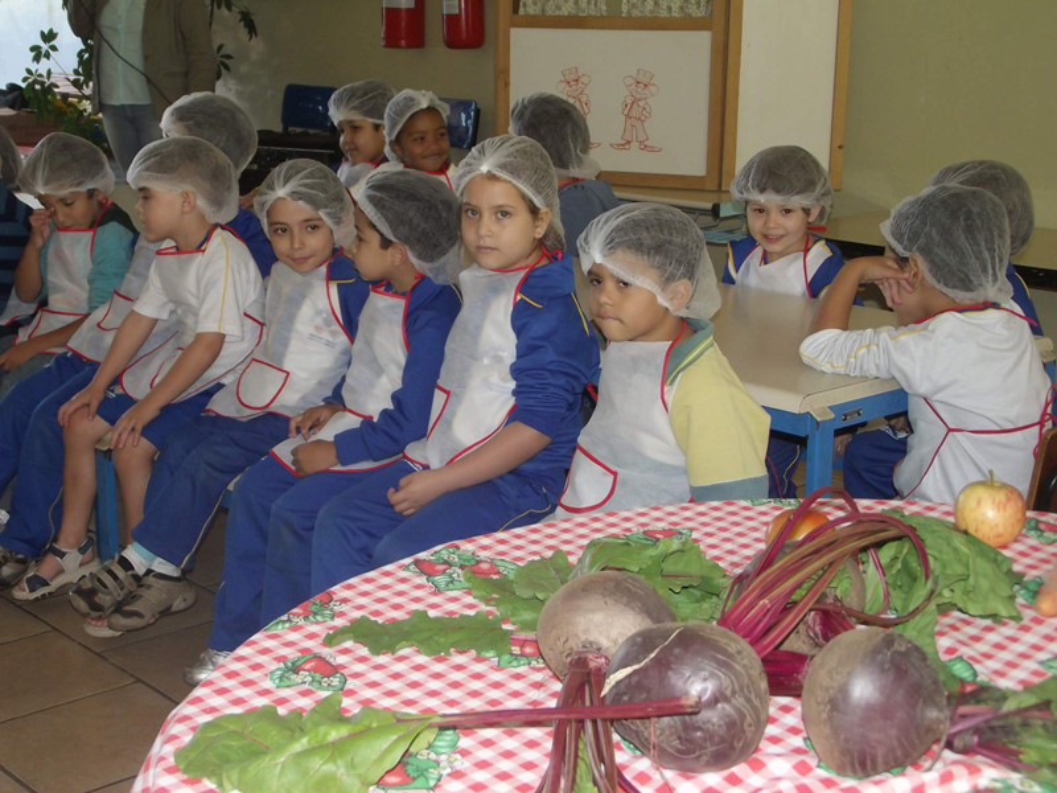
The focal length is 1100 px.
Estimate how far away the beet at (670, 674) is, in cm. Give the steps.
Endpoints: (603, 697), (769, 697)
True size ≈ 13.6 cm
Size in pixels = 769 - 603 = 166 px
Distance = focal length × true size / size in pixels = 1100 × 13.6 / 166 = 90.1 cm
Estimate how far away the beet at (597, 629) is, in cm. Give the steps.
Endpoints: (540, 655), (655, 590)
True size ≈ 12.5 cm
Size in pixels = √((655 - 540)² + (655 - 590)²) = 132 px
Distance = focal length × true size / size in pixels = 1100 × 12.5 / 132 = 104.2 cm
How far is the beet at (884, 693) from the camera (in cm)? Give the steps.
Endpoints: (871, 626), (871, 777)
True size ≈ 12.4 cm
Size in pixels = 777 - 626 = 151 px
Distance = focal length × true size / size in pixels = 1100 × 12.4 / 151 = 90.3 cm
